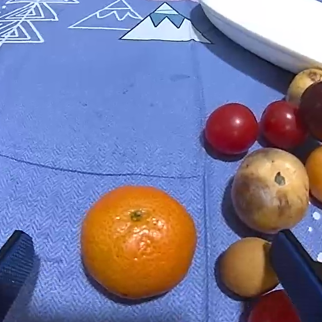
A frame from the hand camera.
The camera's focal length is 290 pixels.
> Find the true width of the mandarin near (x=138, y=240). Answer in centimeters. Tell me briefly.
To fit around the mandarin near (x=138, y=240), the fingers should spread 4 centimeters.
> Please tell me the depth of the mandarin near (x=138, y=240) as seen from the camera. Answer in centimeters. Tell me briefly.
The camera is separated from the mandarin near (x=138, y=240) by 10 centimeters.
